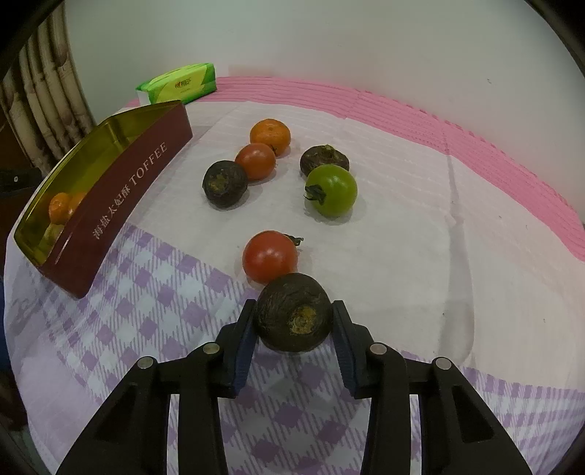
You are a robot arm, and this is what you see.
If a scanner moves across this frame left to right, which of the red tomato located at (x=270, y=257) or the green tissue pack gets scanned earlier?
the green tissue pack

In the camera image, the green tissue pack is absent from which side of the green tomato located at (x=332, y=190): left or right?
right

Consider two claims. First: the green tissue pack is farther from the lens than the green tomato located at (x=332, y=190). Second: the green tomato located at (x=332, y=190) is farther from the lens than the green tissue pack. Which one is correct, the first claim or the second claim?
the first claim

